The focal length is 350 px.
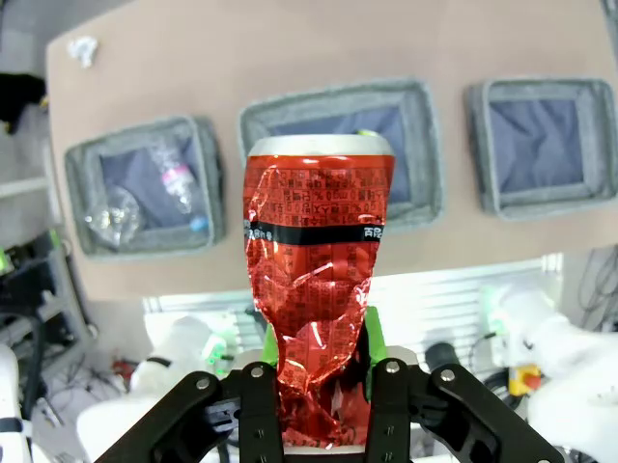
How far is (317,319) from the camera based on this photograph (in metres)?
0.11

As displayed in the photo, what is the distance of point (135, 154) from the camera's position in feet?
1.93

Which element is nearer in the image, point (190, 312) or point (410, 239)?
point (410, 239)

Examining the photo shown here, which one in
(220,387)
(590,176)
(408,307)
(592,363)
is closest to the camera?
(220,387)

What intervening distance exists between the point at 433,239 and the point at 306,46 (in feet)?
1.28

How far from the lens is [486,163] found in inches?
19.20

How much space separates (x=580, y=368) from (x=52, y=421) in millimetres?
3372

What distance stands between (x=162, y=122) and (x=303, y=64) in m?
0.25

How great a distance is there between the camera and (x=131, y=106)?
0.57m

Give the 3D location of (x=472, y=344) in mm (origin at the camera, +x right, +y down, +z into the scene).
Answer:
(408, 261, 781)

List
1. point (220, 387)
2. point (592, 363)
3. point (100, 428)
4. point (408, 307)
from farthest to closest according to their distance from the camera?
point (408, 307) → point (100, 428) → point (592, 363) → point (220, 387)

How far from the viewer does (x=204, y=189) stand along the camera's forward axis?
0.52m

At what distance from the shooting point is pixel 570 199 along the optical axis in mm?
518

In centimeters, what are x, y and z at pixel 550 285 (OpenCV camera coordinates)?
(58.7, 11.3, 70.5)

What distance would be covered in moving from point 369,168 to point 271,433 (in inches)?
3.05

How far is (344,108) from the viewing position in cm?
53.7

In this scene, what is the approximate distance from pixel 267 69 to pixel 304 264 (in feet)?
1.73

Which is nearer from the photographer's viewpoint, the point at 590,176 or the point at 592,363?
the point at 592,363

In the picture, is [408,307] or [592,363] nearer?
[592,363]

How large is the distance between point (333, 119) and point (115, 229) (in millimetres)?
435

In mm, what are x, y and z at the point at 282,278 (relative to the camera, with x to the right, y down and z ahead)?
(-8, 12, 106)

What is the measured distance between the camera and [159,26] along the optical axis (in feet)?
1.74

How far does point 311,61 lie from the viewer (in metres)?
0.53
